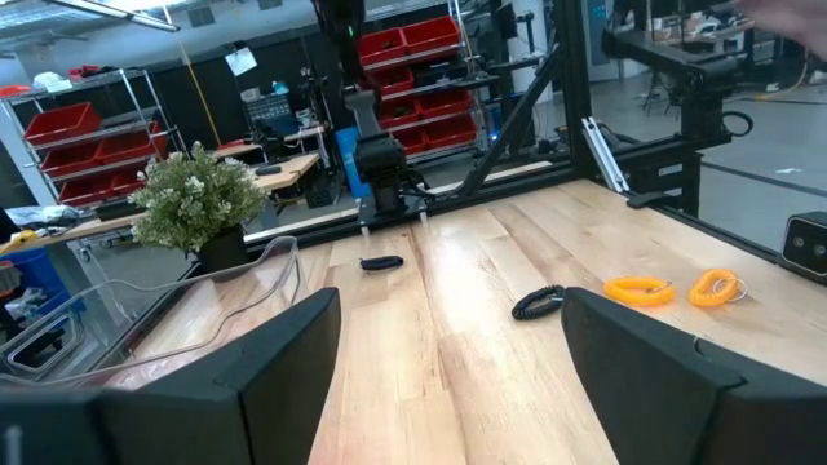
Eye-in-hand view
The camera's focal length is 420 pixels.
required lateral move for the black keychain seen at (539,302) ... right
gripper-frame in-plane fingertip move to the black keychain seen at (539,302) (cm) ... 11.4 to the right; 15.5 down
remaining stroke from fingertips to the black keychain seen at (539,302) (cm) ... 28.5
